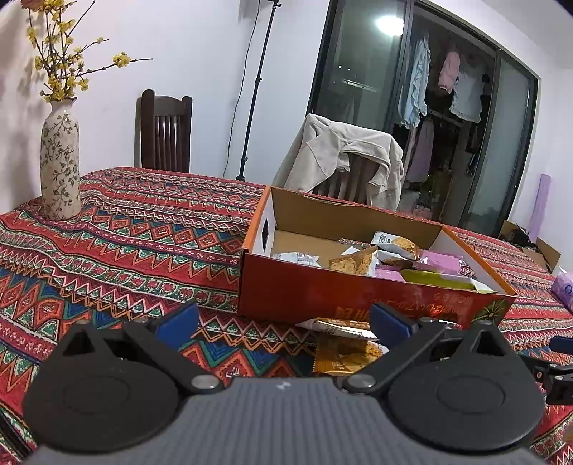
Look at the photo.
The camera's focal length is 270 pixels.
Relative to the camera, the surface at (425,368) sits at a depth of 5.9 cm.
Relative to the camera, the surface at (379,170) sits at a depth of 115.6 cm.
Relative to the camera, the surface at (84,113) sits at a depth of 43.7 cm.
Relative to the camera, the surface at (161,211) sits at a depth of 42.1 cm.
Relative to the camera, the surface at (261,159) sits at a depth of 180.9 cm.
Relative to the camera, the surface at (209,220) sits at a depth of 42.3 cm.
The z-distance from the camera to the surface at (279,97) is 165.7 cm.
